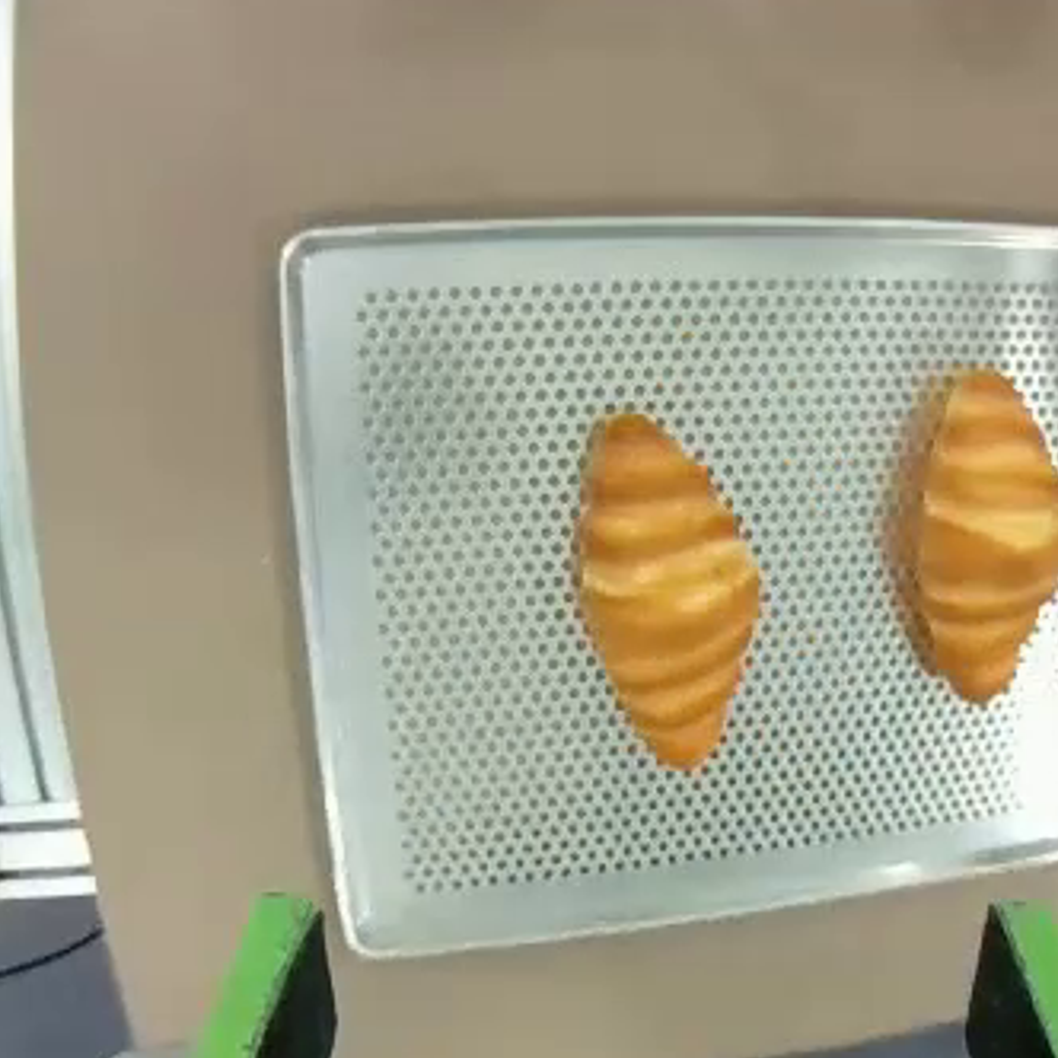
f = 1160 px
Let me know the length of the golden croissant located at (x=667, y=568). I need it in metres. 0.128
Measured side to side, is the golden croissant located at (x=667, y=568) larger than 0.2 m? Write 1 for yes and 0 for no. 0
